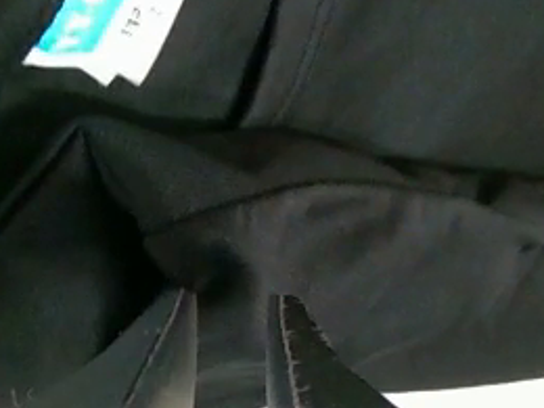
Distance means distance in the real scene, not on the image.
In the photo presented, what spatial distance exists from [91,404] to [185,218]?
0.08 m

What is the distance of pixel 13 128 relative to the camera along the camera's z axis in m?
0.16

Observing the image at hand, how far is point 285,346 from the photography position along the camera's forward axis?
112mm

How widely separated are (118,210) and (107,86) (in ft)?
0.09

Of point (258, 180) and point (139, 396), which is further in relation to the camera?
point (258, 180)

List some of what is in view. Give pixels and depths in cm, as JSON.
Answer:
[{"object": "light-blue label", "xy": [109, 13], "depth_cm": 15.2}]

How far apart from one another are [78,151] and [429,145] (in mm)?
112

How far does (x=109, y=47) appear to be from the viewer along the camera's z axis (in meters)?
0.16

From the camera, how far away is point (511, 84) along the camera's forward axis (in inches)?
9.37

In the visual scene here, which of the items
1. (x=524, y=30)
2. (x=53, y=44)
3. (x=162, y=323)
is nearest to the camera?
(x=162, y=323)

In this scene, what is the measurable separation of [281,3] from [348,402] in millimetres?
102

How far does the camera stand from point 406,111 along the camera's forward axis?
222 millimetres

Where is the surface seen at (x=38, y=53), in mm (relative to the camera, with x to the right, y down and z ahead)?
(-43, -28, 150)

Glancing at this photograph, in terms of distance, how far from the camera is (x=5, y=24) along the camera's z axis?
0.14m

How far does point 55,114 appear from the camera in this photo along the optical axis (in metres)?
0.16

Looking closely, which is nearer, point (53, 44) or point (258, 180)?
point (53, 44)

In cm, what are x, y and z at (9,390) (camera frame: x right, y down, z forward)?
(-5.8, 4.1, 17.8)

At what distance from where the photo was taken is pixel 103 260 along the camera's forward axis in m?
0.18
